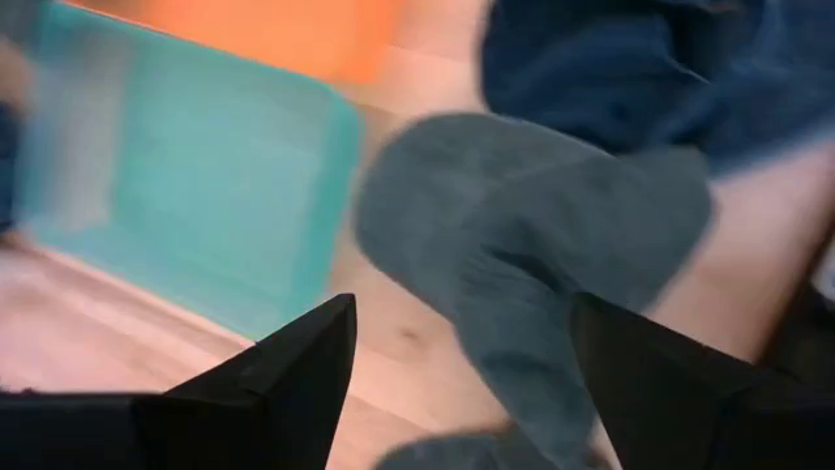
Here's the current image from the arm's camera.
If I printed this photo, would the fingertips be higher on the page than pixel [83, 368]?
yes
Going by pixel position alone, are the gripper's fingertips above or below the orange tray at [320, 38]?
below
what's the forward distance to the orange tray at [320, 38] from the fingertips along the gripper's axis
0.259 m
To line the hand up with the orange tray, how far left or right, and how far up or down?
0.087 m left / 0.086 m up
